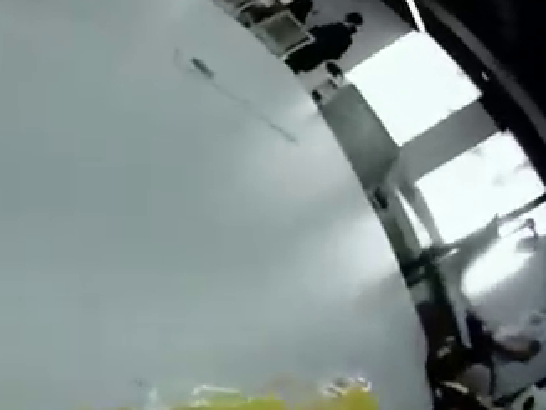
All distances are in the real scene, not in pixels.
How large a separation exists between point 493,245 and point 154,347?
1178 mm

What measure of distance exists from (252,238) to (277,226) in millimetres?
64

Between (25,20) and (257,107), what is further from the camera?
(257,107)

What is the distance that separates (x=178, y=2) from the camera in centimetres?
60.2

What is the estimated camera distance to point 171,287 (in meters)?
0.21

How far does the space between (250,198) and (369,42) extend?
567.9 centimetres

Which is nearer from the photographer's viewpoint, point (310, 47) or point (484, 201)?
point (310, 47)

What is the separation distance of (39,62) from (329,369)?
372 mm

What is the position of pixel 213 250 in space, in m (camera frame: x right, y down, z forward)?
(-0.045, 0.034, 0.264)

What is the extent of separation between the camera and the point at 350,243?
0.60 meters

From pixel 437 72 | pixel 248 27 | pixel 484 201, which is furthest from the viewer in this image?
pixel 437 72

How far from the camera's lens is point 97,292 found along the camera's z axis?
161 mm

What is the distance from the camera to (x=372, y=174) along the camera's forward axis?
1663 mm

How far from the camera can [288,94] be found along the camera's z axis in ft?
2.90

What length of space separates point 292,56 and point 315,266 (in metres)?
3.29

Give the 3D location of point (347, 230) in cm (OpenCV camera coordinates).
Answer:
(13.6, 4.3, 63.2)

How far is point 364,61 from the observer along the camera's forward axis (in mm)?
5156

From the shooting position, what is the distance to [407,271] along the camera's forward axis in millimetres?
1094

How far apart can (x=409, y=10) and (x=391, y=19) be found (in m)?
0.40

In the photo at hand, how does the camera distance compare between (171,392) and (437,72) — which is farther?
(437,72)

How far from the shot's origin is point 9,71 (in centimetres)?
17.9

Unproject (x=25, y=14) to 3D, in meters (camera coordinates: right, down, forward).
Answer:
(-0.202, -0.179, 0.221)

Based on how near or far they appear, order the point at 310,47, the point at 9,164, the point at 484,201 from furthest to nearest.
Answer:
the point at 484,201, the point at 310,47, the point at 9,164
